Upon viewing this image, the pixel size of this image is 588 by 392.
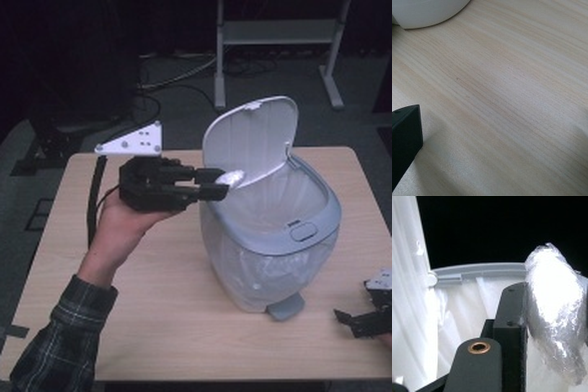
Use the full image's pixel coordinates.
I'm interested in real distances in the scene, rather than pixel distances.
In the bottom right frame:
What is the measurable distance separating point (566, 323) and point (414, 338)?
0.122 metres

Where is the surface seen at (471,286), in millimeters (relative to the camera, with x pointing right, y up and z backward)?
(-18, 8, -288)

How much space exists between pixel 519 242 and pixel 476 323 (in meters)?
1.195

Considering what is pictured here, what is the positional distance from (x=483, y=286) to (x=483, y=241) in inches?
50.48

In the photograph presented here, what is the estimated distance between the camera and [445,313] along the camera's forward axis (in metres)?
0.285

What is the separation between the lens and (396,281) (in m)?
0.171

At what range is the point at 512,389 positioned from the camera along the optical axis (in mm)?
80

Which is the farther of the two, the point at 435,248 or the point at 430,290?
the point at 435,248

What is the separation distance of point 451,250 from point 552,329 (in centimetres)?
162.4

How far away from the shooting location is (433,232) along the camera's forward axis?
1.651 m

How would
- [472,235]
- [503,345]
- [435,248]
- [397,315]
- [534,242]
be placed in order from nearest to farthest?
1. [503,345]
2. [397,315]
3. [534,242]
4. [472,235]
5. [435,248]

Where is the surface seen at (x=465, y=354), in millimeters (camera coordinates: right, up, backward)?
(-6, -15, -69)

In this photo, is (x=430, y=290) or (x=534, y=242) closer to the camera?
(x=430, y=290)

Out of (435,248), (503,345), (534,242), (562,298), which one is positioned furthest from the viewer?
(435,248)

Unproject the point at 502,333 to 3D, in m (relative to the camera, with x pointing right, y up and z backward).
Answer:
(0.004, -0.011, -0.076)

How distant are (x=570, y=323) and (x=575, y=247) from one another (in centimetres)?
132.4

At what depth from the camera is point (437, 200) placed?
1.517 metres

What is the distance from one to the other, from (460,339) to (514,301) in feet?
0.714

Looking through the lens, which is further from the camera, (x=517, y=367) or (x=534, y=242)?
(x=534, y=242)

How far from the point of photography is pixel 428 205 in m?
1.557

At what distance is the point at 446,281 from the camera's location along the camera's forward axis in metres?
0.276

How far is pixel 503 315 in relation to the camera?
0.082 metres

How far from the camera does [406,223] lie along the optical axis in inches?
8.78
